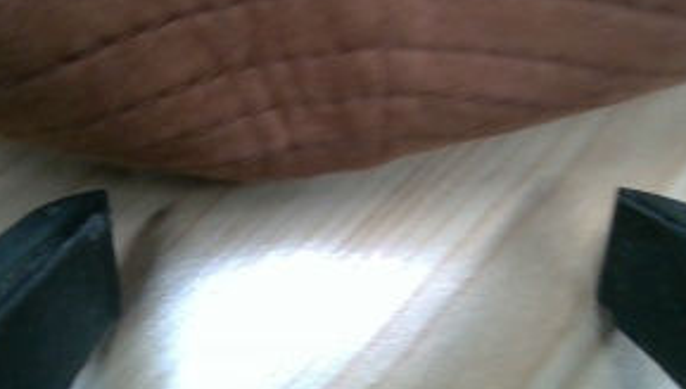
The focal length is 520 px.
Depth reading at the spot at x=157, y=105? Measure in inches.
3.2
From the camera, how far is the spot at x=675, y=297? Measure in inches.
3.2
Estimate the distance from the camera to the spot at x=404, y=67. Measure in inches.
3.4
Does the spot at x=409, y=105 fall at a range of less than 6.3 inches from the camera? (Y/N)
Y
